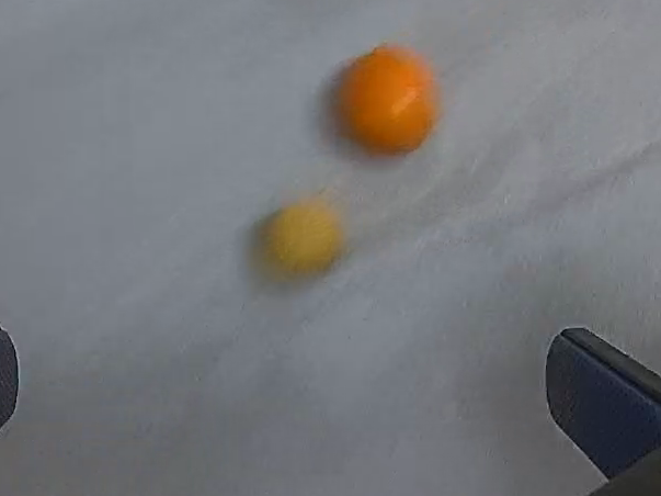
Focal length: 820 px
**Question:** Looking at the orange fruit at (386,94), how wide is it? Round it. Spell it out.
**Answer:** four centimetres

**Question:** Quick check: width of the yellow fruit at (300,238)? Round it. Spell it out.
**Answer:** three centimetres

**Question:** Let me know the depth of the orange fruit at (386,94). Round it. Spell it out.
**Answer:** thirty centimetres

